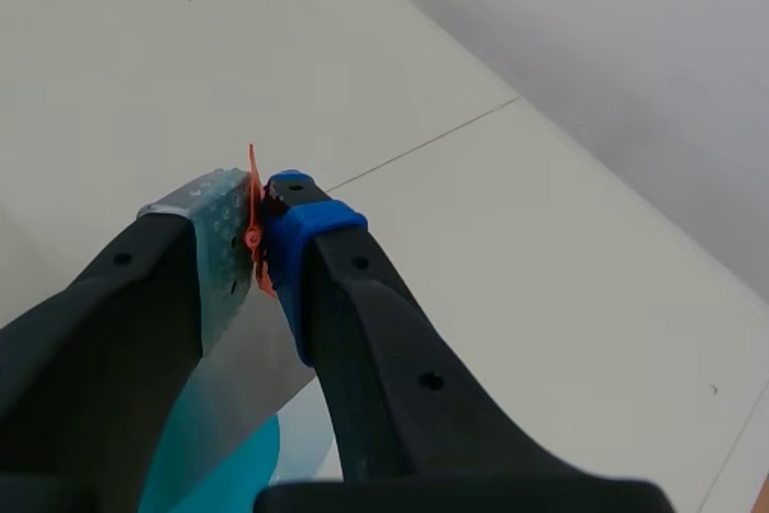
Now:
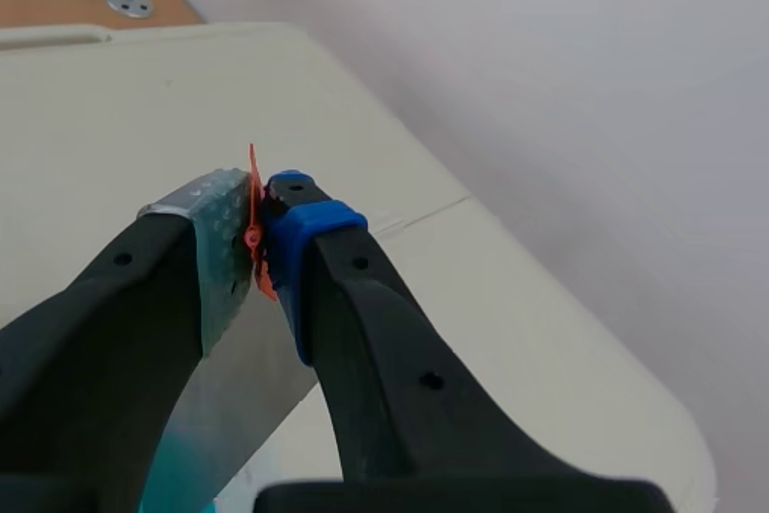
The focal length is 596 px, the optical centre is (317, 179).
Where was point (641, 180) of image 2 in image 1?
[702, 69]
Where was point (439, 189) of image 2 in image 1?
[483, 92]
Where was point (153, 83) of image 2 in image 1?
[175, 1]
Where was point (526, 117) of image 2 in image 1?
[572, 13]
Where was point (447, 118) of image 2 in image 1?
[486, 24]
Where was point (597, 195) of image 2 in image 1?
[653, 91]
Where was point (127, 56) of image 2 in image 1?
out of view
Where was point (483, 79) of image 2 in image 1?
out of view
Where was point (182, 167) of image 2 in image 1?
[212, 82]
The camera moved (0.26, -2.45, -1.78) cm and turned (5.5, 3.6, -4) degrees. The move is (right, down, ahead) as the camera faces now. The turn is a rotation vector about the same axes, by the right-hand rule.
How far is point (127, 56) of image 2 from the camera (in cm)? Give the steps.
In image 1: out of view, so can't triangulate
Estimated depth ≈ 47.7 cm
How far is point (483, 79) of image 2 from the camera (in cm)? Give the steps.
In image 1: out of view, so can't triangulate
Estimated depth ≈ 64.4 cm
